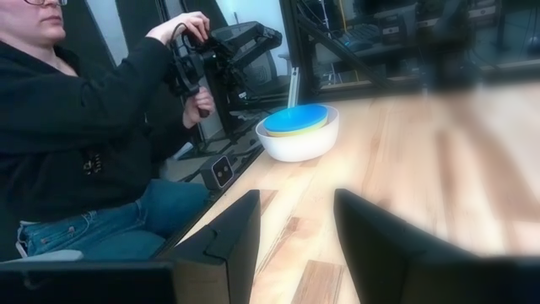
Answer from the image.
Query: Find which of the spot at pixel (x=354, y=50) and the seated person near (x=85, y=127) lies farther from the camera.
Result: the spot at pixel (x=354, y=50)
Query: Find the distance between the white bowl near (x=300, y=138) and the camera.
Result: about 46.9 cm
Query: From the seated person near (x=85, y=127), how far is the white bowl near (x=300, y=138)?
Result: about 44.6 cm
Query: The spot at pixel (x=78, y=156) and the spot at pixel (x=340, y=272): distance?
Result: about 62.9 cm
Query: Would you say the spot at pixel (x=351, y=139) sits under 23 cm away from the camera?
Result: no
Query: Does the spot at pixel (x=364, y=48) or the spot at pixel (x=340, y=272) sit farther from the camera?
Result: the spot at pixel (x=364, y=48)
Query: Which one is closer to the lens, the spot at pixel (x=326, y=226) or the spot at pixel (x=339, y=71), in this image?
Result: the spot at pixel (x=326, y=226)
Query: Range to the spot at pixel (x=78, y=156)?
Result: about 62.0 cm
